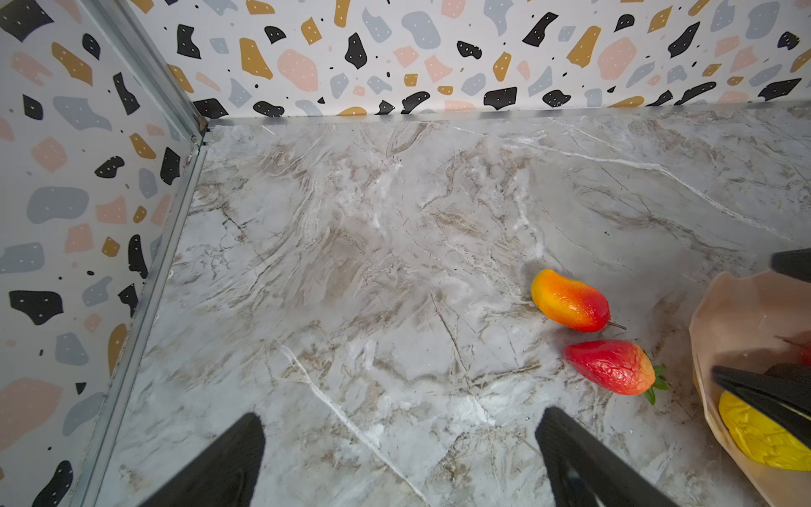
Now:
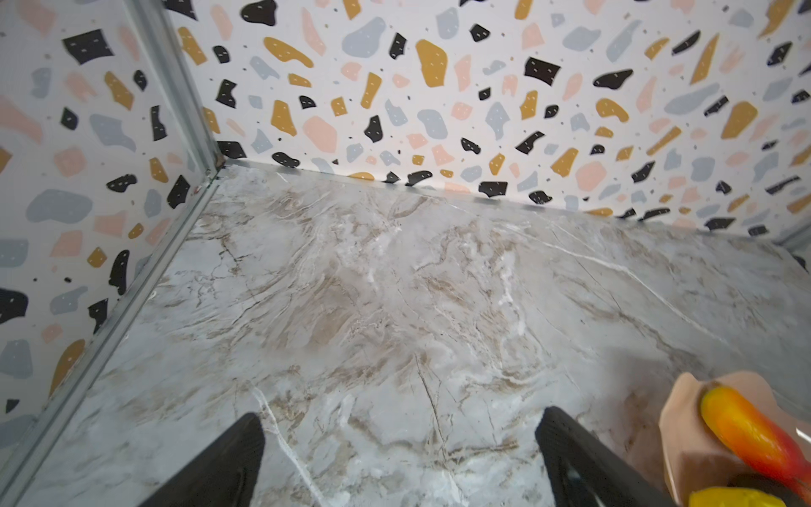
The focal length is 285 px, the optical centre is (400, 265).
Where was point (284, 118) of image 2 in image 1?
[255, 60]
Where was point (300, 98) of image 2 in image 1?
[266, 29]
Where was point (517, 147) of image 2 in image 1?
[525, 40]
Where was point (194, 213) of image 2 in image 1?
[191, 186]
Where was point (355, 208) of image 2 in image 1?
[350, 150]
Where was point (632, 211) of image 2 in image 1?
[669, 93]
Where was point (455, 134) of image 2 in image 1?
[449, 39]
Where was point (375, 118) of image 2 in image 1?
[354, 37]
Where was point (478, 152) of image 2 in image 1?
[479, 56]
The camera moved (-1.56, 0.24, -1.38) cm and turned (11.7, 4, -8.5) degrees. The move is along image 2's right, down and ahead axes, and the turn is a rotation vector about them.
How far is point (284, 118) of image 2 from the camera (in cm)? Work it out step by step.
In image 1: (255, 60)
Lens distortion: small, but non-square pixels can throw off triangulation
Depth ~ 47.2 cm
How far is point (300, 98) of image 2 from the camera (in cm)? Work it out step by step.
In image 1: (266, 29)
Lens distortion: small, but non-square pixels can throw off triangulation
Depth ~ 44.7 cm
